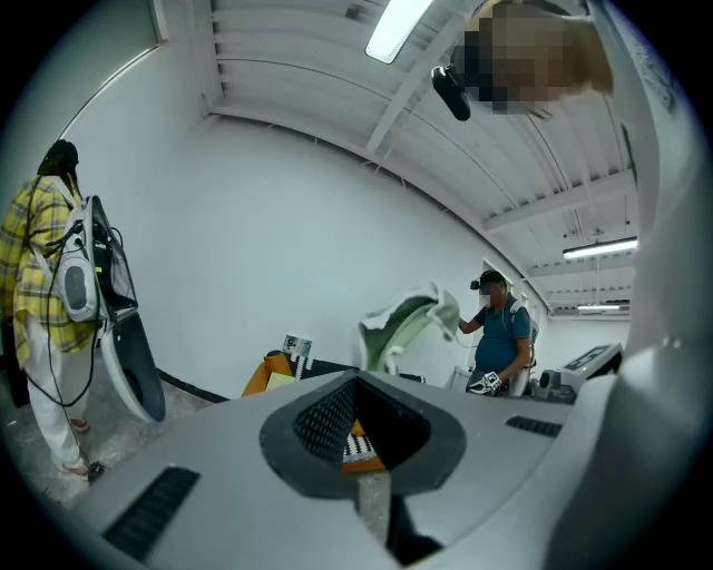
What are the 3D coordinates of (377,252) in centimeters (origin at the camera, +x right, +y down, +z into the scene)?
(19.2, -34.2, 165.2)

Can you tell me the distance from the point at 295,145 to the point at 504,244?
134.77 inches

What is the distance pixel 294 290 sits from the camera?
1340 mm

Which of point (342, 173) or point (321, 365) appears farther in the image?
point (342, 173)

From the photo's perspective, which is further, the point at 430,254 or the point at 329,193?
the point at 430,254

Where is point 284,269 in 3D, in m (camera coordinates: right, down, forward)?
(-0.610, -0.136, 1.330)

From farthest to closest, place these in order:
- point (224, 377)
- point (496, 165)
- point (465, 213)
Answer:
point (465, 213) > point (496, 165) > point (224, 377)

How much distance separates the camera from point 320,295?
4.617 feet

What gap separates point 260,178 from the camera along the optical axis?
4.329 feet

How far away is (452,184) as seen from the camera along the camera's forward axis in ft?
5.83

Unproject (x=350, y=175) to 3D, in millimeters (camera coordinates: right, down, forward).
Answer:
(-84, -1237, 1668)

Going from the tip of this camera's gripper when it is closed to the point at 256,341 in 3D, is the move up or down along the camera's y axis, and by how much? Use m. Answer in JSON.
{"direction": "down", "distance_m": 0.384}

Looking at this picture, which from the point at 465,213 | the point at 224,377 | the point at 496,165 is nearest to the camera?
the point at 224,377

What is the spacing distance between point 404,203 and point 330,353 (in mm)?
1852

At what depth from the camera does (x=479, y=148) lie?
1.21 m

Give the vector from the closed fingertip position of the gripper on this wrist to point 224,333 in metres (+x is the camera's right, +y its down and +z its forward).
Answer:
(-1.055, 0.318, 0.981)

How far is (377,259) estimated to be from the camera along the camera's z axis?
1.64m

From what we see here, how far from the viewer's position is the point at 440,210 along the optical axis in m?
2.10

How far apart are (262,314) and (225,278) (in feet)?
1.38

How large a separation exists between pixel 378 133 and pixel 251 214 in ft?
4.76

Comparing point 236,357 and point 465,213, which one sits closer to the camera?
point 236,357

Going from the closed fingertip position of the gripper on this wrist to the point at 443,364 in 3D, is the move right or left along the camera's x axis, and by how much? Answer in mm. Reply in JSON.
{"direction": "right", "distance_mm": 1031}

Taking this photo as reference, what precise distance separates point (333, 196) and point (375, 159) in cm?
68.3

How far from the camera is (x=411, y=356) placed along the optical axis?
1645mm

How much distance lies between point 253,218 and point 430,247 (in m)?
1.91

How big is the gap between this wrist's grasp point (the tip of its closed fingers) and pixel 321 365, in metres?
1.37

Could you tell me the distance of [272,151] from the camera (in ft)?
4.54
